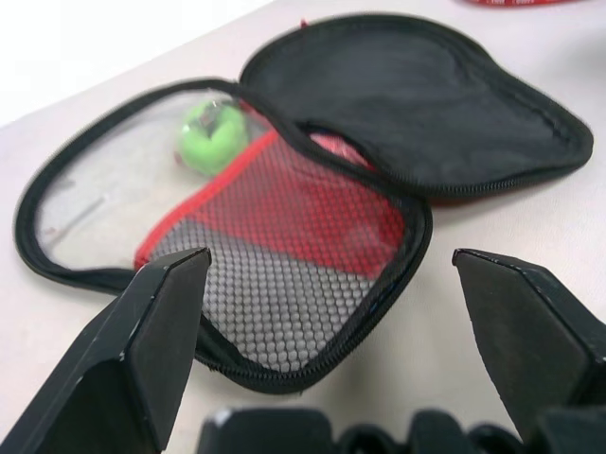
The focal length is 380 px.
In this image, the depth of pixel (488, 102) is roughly 23.2 cm.
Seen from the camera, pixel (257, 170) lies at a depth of 19.7 cm.
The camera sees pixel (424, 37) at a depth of 30.3 cm.
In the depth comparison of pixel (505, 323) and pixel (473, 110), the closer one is pixel (505, 323).
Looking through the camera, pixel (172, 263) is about 8.2 cm away.
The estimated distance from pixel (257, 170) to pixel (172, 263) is 12.1 cm.
